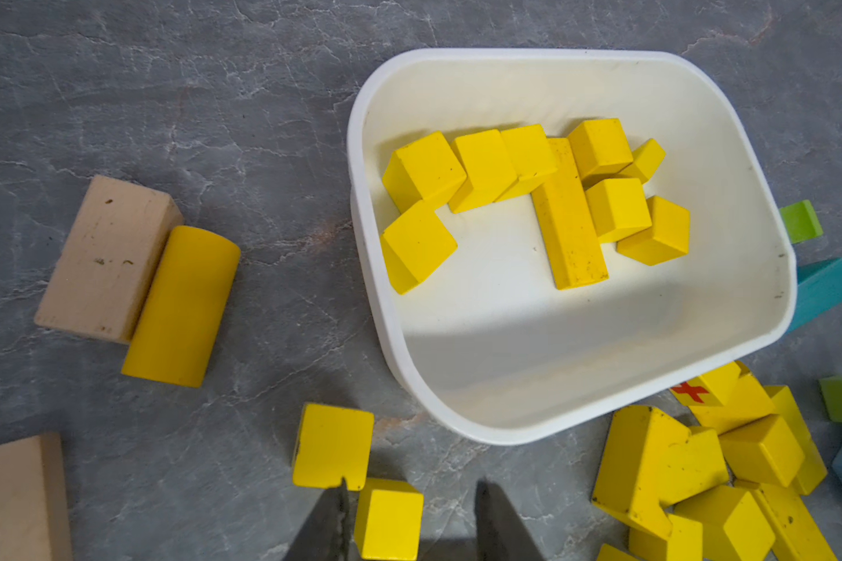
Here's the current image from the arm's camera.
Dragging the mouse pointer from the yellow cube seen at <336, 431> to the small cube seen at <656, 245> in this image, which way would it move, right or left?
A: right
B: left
A
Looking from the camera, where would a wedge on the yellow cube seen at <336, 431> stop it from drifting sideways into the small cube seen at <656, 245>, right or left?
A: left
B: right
B
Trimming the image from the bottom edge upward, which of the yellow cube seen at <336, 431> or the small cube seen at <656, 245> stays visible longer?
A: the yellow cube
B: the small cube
B
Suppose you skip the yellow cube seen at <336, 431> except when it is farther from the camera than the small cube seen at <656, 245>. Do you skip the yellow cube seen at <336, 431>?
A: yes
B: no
A
